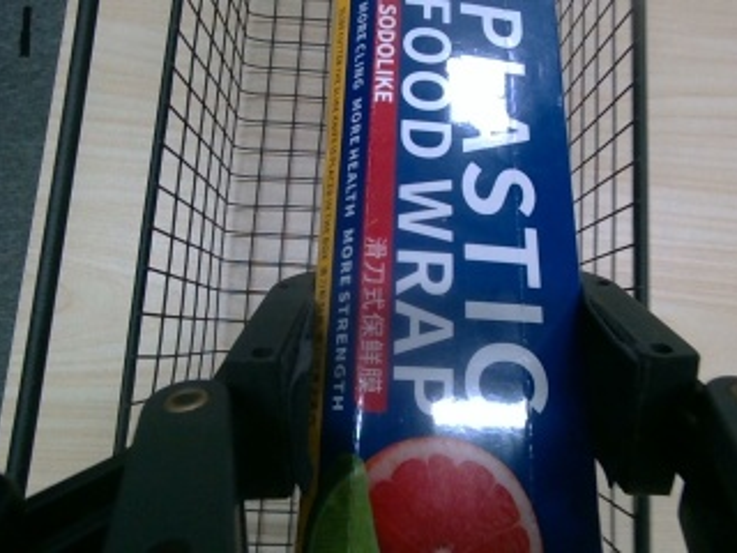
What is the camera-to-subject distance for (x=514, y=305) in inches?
3.39

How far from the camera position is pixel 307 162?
0.763 feet

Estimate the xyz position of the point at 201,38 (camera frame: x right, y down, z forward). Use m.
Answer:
(-0.078, -0.112, 0.237)

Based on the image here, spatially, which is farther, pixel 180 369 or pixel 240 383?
pixel 180 369

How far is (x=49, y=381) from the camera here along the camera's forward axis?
0.731 feet

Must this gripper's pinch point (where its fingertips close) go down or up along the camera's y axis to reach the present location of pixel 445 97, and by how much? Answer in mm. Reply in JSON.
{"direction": "up", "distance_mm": 43}

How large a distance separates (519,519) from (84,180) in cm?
23.4

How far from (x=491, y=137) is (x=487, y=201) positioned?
14 millimetres

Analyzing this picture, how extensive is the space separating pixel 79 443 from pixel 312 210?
14.3 cm

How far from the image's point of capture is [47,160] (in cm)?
23.8

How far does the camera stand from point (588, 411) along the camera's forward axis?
82 mm

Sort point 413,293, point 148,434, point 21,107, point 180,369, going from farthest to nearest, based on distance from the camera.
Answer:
1. point 21,107
2. point 180,369
3. point 413,293
4. point 148,434

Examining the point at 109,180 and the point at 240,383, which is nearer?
the point at 240,383

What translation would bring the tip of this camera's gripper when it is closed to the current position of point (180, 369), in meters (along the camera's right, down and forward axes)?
(-0.097, 0.033, 0.109)

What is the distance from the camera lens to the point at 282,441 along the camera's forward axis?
0.073 metres

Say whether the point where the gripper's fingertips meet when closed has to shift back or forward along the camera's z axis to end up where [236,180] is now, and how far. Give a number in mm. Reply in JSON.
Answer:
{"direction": "forward", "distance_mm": 119}

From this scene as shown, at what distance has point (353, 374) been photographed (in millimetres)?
81

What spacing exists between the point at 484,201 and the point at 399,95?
2.7 centimetres

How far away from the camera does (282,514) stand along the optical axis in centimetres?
21.7

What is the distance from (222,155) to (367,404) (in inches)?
6.49

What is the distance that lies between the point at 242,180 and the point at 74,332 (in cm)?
10.0

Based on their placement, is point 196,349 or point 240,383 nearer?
point 240,383

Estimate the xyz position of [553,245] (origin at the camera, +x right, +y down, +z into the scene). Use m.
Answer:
(0.034, -0.006, 0.091)

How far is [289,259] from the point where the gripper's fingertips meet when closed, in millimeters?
126

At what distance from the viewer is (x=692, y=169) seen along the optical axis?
0.231m

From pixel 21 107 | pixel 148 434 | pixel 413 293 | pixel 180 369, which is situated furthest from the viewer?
pixel 21 107

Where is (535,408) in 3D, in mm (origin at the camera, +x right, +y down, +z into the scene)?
(27, 22, 81)
